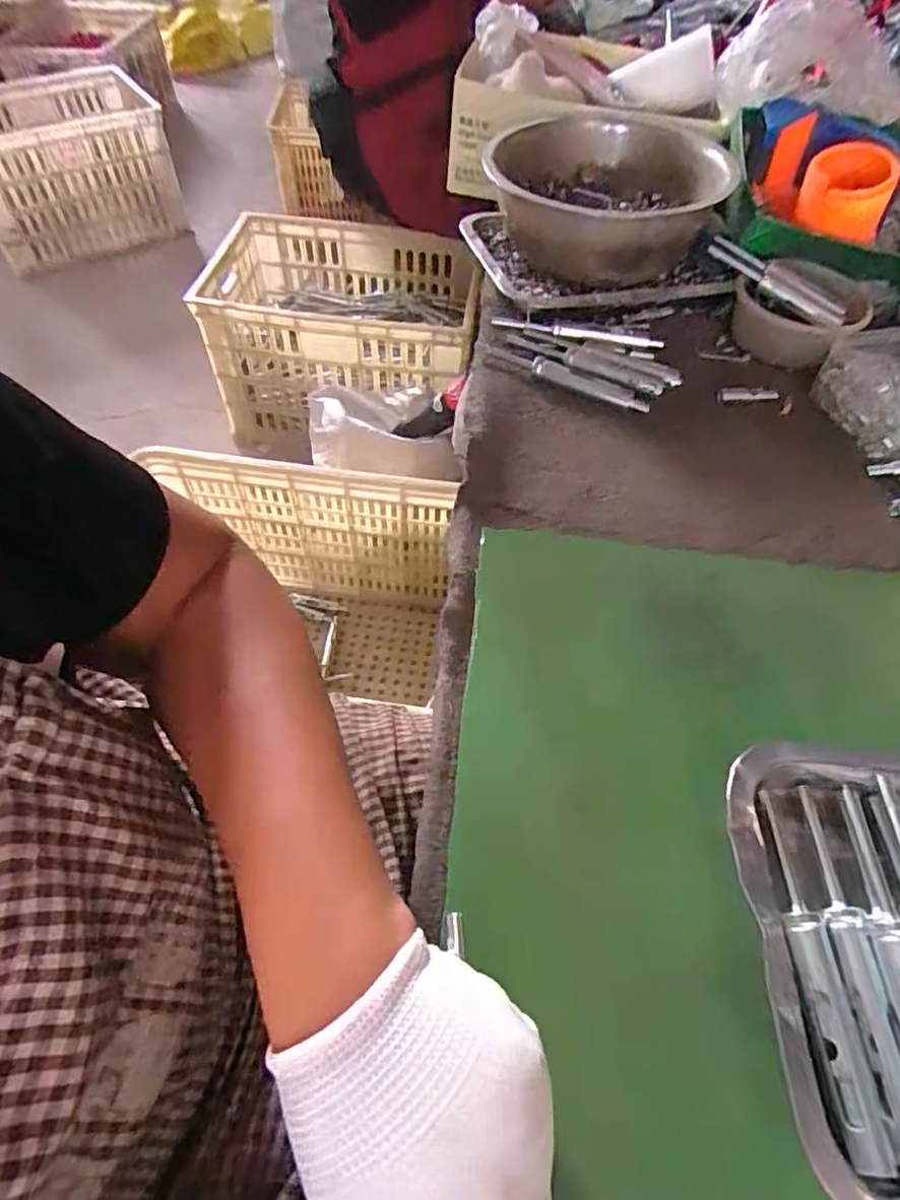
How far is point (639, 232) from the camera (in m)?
0.54
